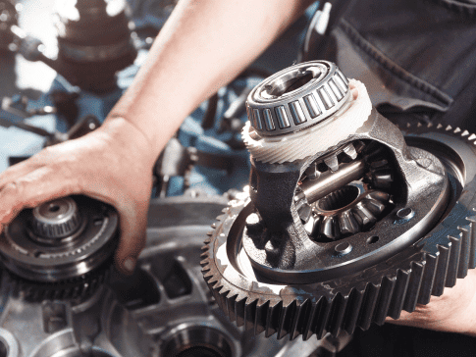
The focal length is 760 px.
**Question:** Distance of the differential assembly at column 345, row 211 from the lens?
**Answer:** 50.7 cm

**Question:** Give an estimate of the distance between the differential assembly at column 345, row 211 and the machined metal ring at column 60, row 247.
**Answer:** 26.4 cm

**Question:** Can you estimate how far the splined gear at column 384, row 276 is from the metal shaft at column 331, row 181?
**Answer:** 7.4 cm

**Question:** Depth reading at the splined gear at column 384, row 276?
**Answer:** 45.4 cm

**Question:** Length of the machined metal ring at column 60, row 247 (longest side)?
**Answer:** 10.4 cm

